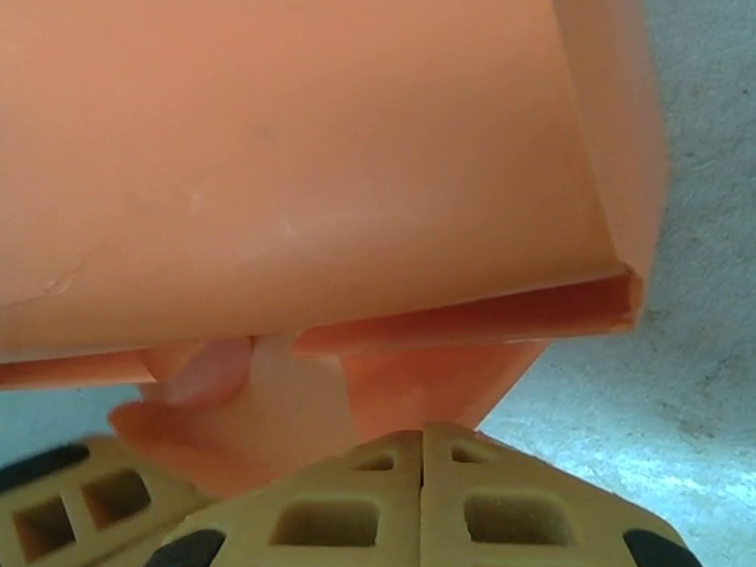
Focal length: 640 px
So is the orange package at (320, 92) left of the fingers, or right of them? left
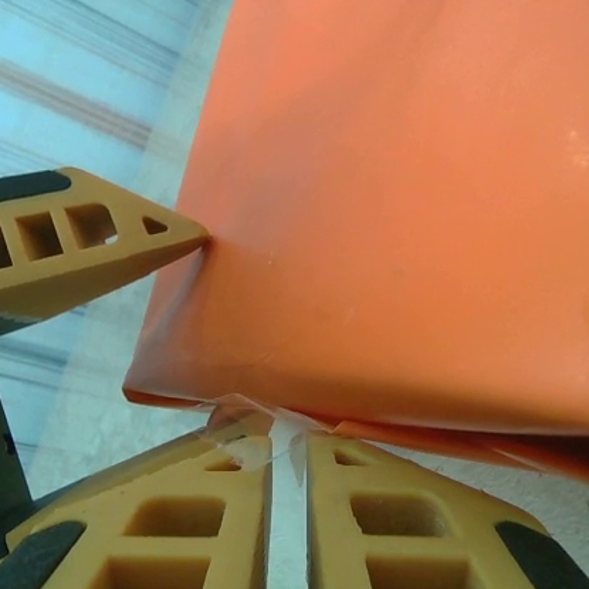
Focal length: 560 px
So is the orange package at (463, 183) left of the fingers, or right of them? right
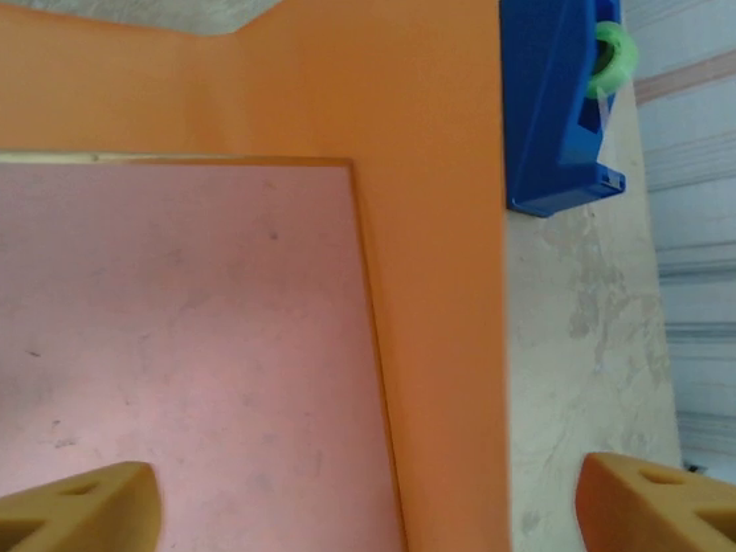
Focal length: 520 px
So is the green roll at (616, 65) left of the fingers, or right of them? right
